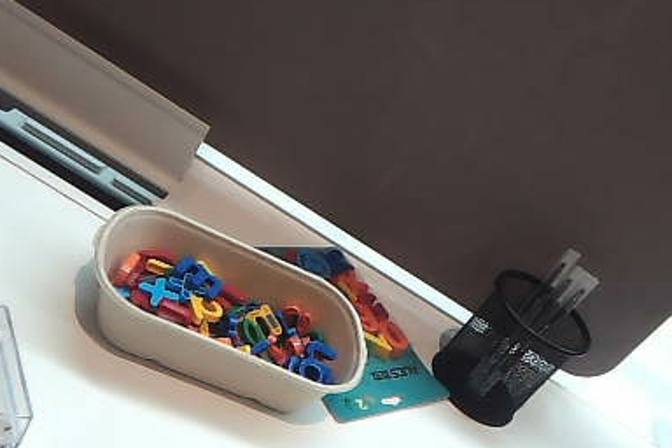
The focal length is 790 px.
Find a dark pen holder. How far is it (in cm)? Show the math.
Pixel: (503, 356)
Endpoints: (459, 409), (540, 315)
Size in the image = sqrt((540 - 459)^2 + (409 - 315)^2) = 124 px
Physical size: about 10.1 cm
Depth = focal length * physical size / size in the image = 790 * 10.1 / 124 = 64.3 cm
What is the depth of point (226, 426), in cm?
50.0
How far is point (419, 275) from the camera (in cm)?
72.2
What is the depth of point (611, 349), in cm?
71.7
